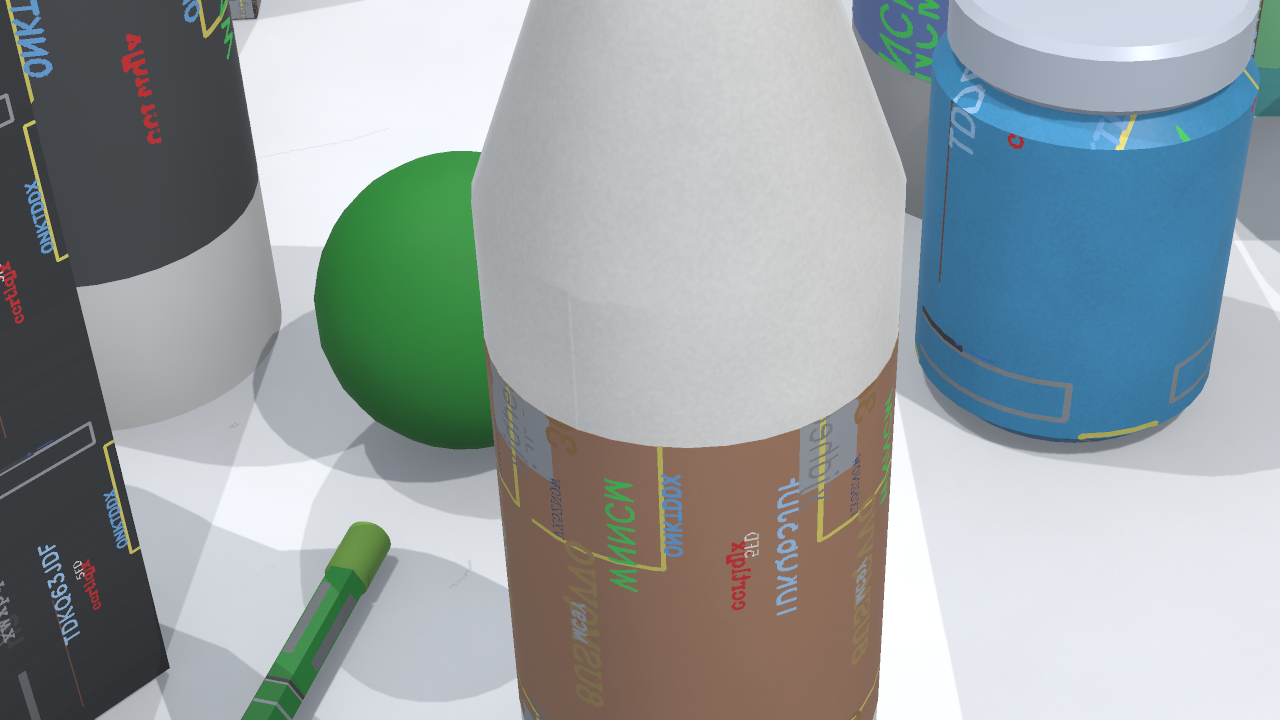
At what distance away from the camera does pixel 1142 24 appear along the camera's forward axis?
392 millimetres

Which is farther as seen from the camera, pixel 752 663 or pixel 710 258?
pixel 752 663

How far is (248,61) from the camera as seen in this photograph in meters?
0.596

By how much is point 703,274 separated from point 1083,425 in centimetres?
20.2

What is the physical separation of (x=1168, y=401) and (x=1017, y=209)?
0.205ft

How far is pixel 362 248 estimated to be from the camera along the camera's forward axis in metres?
0.417

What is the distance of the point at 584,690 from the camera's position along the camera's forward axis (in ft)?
1.005

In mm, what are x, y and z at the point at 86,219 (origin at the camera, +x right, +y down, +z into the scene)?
(-116, -30, 427)

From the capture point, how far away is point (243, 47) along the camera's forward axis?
1.978ft

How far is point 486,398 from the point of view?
41.7cm

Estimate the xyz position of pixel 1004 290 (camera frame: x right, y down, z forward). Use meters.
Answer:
(0.076, -0.014, 0.422)

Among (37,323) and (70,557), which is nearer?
(37,323)

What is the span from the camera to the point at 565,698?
1.021ft

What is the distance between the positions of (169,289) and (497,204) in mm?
197

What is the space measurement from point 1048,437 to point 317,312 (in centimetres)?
15.9

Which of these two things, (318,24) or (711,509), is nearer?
(711,509)

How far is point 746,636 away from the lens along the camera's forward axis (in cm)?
29.3
